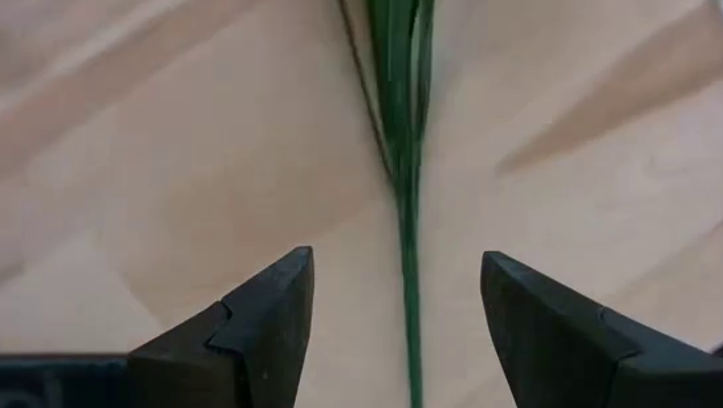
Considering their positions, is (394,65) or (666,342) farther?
(394,65)

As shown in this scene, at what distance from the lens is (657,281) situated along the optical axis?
18.0 centimetres

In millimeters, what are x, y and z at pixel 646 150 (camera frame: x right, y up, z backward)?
(114, 21, -169)

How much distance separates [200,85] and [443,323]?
0.407 ft

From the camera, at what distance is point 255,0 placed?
14.0 cm

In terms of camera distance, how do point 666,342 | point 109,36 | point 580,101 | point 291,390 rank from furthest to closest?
1. point 580,101
2. point 109,36
3. point 291,390
4. point 666,342

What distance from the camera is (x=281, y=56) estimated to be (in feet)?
0.473

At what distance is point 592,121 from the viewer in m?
0.164

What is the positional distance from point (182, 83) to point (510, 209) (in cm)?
12.6

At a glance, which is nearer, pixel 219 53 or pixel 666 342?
pixel 666 342

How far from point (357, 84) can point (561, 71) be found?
77 millimetres

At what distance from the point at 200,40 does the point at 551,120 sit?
0.128 metres

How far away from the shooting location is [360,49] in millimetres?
148

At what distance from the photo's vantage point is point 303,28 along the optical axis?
0.471 ft

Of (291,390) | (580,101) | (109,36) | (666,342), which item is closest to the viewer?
(666,342)

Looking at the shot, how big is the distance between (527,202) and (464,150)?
3.3 cm

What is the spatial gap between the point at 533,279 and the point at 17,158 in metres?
0.157

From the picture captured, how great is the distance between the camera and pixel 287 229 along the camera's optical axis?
0.154m

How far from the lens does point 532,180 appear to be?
0.539ft

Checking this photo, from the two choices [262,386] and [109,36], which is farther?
[109,36]

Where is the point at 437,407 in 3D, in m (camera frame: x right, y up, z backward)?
(0.031, -0.082, -0.174)

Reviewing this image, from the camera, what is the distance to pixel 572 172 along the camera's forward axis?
166mm

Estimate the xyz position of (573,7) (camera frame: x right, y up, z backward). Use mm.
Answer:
(78, 72, -155)
